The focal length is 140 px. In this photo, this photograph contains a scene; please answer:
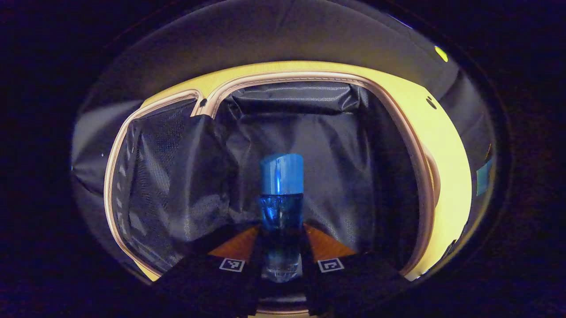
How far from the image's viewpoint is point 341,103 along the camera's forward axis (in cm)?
18.7

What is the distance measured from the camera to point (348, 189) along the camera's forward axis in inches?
7.12

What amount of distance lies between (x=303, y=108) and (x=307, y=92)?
3.0cm

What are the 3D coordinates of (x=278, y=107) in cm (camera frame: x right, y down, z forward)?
(-0.6, -9.0, 19.6)

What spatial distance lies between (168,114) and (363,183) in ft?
1.122

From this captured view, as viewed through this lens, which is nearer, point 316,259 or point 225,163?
point 316,259

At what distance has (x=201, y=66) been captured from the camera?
0.193m

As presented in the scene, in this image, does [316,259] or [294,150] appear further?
[294,150]

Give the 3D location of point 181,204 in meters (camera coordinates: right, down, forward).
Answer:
(-0.084, 0.041, 0.090)

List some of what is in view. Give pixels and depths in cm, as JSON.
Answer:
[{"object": "lighter blue cap", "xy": [283, 176], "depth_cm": 11.3}]

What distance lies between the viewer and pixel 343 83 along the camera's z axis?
0.555 ft

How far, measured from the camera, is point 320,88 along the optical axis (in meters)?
0.174

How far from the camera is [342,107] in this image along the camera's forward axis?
0.194 meters

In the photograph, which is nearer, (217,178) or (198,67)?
(217,178)

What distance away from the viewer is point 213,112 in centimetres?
14.8

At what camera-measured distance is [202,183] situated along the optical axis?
11.7 cm

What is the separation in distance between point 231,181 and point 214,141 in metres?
0.060

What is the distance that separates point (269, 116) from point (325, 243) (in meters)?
0.200
